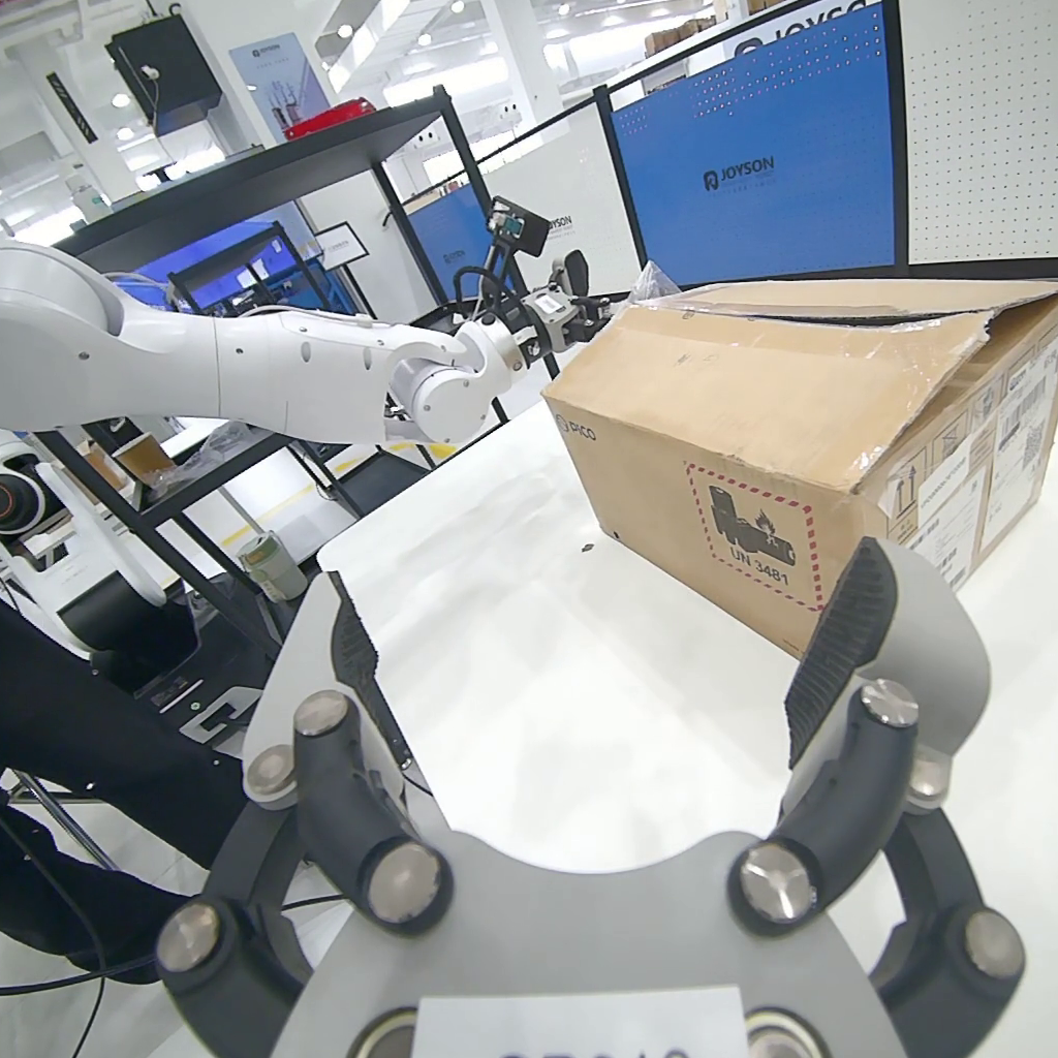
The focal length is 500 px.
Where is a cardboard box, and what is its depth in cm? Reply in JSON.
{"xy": [741, 431], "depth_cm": 27.4}
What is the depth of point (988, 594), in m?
0.328
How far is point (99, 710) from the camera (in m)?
0.691
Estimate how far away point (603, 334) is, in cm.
43.6
